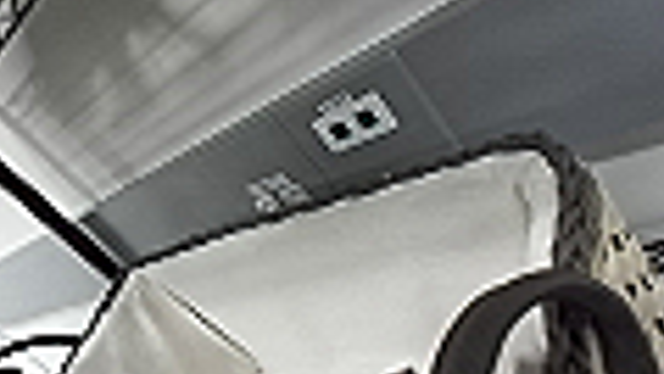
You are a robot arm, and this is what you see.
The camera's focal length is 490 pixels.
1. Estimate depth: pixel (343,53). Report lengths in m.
approximately 0.388 m
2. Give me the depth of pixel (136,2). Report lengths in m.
approximately 0.441 m
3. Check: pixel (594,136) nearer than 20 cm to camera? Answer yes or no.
no
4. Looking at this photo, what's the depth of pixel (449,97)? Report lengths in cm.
approximately 32.3 cm
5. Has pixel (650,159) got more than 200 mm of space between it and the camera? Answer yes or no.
yes
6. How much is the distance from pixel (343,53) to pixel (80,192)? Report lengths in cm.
approximately 49.0 cm
